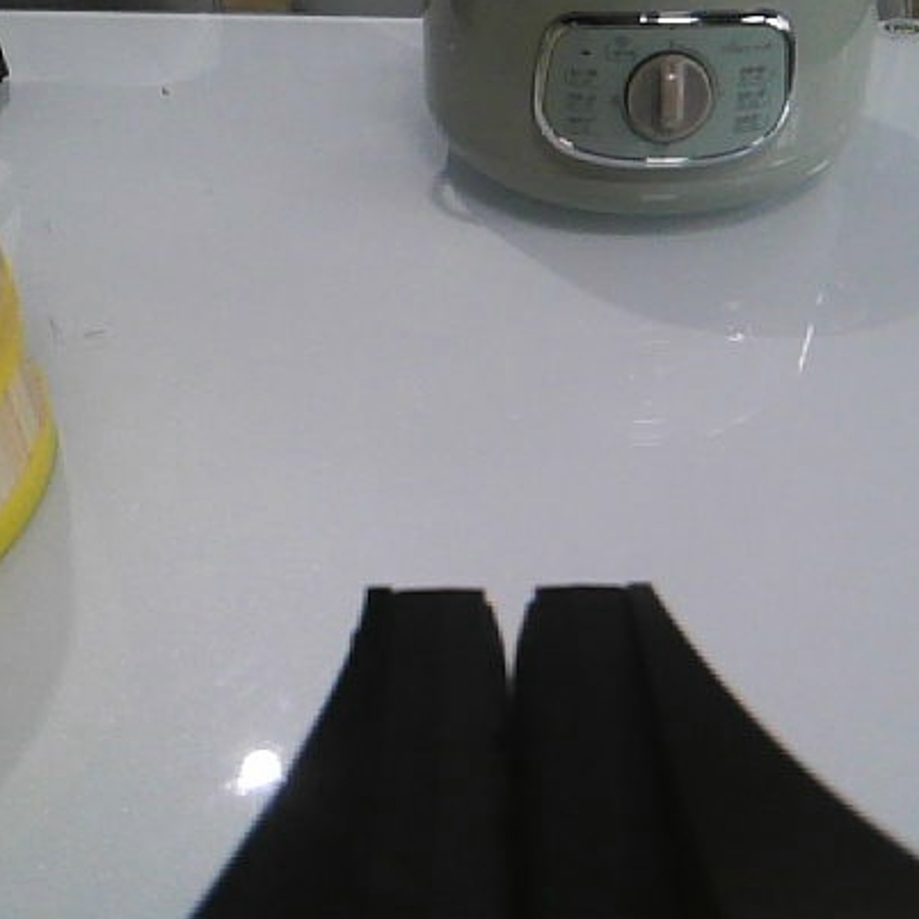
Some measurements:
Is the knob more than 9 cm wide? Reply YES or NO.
NO
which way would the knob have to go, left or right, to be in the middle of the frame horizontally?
left
